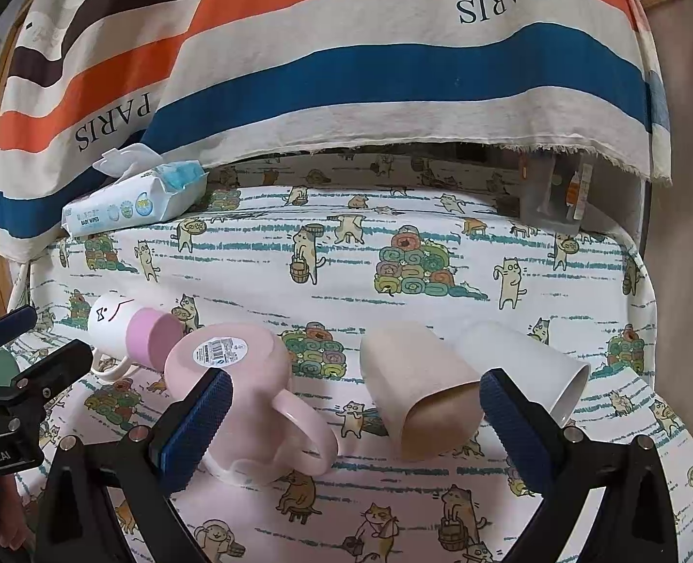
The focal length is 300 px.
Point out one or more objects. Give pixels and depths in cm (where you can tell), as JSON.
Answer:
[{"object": "clear container", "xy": [555, 190]}, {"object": "white cup", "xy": [526, 364], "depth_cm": 18.3}, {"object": "beige cup", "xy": [419, 388], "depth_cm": 17.4}, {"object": "pale pink mug", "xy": [240, 374], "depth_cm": 15.0}]

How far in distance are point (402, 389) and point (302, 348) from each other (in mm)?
149

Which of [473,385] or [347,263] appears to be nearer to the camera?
[473,385]

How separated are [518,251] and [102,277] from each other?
0.514 metres

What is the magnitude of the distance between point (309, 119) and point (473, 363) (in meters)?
0.282

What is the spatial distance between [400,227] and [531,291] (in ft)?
0.508

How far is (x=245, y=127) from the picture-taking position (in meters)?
0.317

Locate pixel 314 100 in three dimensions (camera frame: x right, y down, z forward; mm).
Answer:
(-35, -191, 271)

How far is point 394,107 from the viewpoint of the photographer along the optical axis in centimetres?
26.2

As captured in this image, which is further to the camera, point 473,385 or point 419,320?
point 419,320

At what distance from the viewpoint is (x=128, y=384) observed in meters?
0.246

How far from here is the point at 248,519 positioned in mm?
137

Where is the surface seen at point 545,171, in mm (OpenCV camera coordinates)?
(196, -110, 232)

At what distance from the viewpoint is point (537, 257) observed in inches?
10.15

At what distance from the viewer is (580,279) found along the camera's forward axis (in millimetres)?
258

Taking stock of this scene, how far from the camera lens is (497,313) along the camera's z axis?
27.1 centimetres

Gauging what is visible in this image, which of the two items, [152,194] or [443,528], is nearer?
[443,528]

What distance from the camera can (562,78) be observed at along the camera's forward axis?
0.490 ft
